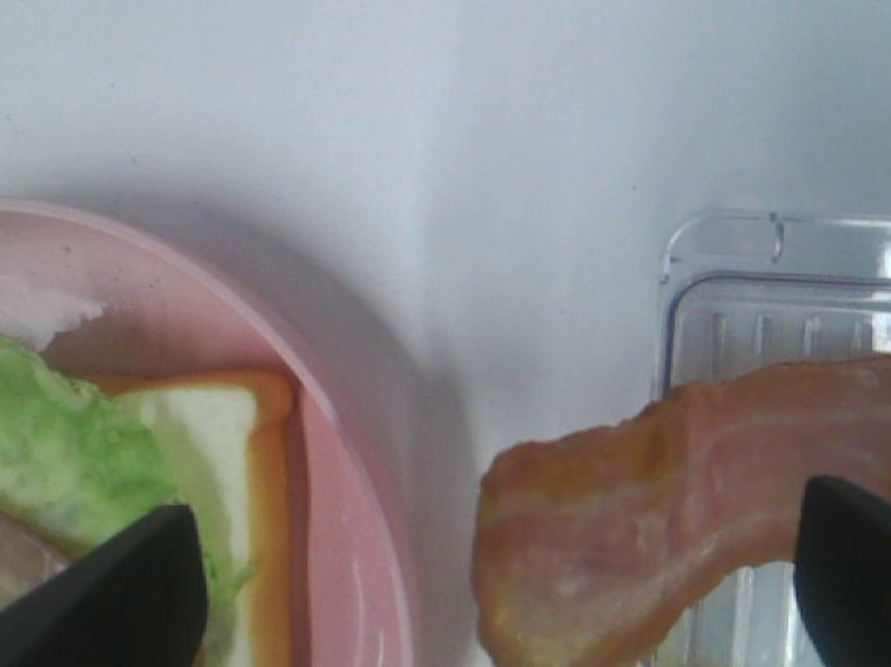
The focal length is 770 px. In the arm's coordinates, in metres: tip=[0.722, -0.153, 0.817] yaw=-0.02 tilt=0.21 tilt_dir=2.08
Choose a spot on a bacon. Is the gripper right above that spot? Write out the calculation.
Bacon: at (607, 527)
Spot straight below the gripper: (485, 547)
Offset right in the picture ~ 0.019 m
Offset up in the picture ~ 0.002 m
Picture right, in the arm's axes = (cos(yaw), sin(yaw)) = (cos(-0.02), sin(-0.02)) = (1.000, -0.020)
Picture up, in the arm's axes = (-sin(yaw), cos(yaw)) = (0.020, 1.000)
Move = offset right * picture right + offset up * picture up = 0.019 * (1.000, -0.020) + 0.002 * (0.020, 1.000) = (0.019, 0.002) m
Goal = tip + move = (0.722, -0.153) + (0.019, 0.002) = (0.741, -0.151) m
Distance to move = sqrt(0.019**2 + 0.002**2) = 0.019 m
Lined up (within 0.02 m)? 0.019 < 0.02, so yes
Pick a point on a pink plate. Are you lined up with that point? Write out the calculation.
Pink plate: at (176, 317)
Spot straight below the gripper: (485, 547)
Offset right in the picture ~ -0.088 m
Offset up in the picture ~ 0.022 m
Picture right, in the arm's axes = (cos(yaw), sin(yaw)) = (cos(-0.02), sin(-0.02)) = (1.000, -0.020)
Picture up, in the arm's axes = (-sin(yaw), cos(yaw)) = (0.020, 1.000)
Move = offset right * picture right + offset up * picture up = -0.088 * (1.000, -0.020) + 0.022 * (0.020, 1.000) = (-0.088, 0.024) m
Goal = tip + move = (0.722, -0.153) + (-0.088, 0.024) = (0.634, -0.129) m
Distance to move = sqrt((-0.088)**2 + 0.024**2) = 0.091 m
Lined up (within 0.02 m)? 0.091 >= 0.02, so no
